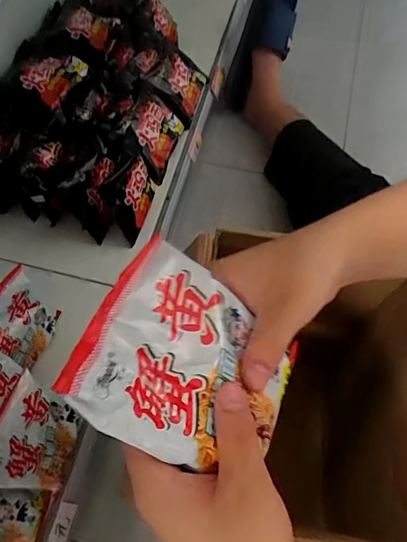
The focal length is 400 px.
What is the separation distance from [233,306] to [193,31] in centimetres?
162.2

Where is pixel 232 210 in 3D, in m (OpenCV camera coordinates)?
(0.065, -0.142, 0.980)

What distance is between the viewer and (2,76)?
0.645 m

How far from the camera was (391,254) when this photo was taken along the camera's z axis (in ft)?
1.034

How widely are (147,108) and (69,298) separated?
0.363 meters

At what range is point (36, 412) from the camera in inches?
18.32

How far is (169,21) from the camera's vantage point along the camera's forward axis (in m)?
0.893

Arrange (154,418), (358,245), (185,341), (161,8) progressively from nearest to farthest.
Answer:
(154,418), (185,341), (358,245), (161,8)

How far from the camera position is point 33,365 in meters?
0.556

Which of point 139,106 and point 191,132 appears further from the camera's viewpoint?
point 191,132

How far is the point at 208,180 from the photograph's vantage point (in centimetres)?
94.8

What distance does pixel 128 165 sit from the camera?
2.136ft

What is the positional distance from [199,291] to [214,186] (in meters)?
0.723

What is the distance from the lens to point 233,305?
0.907 feet

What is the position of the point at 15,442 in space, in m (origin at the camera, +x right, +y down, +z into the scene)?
(-0.220, 0.200, 0.446)

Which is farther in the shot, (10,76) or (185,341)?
(10,76)

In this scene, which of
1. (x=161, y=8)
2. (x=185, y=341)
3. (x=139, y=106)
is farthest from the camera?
(x=161, y=8)

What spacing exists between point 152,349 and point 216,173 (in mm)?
770

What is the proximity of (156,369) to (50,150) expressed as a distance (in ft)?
1.825

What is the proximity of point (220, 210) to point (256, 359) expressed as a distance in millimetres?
740

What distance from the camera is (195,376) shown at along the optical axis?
236 mm

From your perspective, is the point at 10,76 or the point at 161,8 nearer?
the point at 10,76

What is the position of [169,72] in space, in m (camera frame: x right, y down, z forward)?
(-0.069, -0.377, 0.777)
